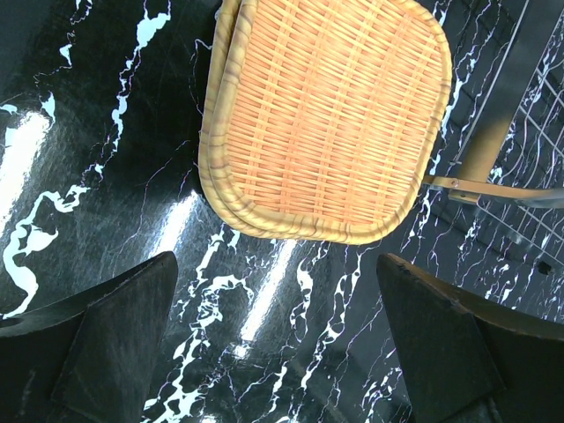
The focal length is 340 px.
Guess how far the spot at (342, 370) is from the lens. 38.6 centimetres
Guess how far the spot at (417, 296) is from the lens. 10.6 centimetres
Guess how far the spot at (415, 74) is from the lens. 29.2 centimetres
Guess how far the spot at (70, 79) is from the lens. 21.0 centimetres
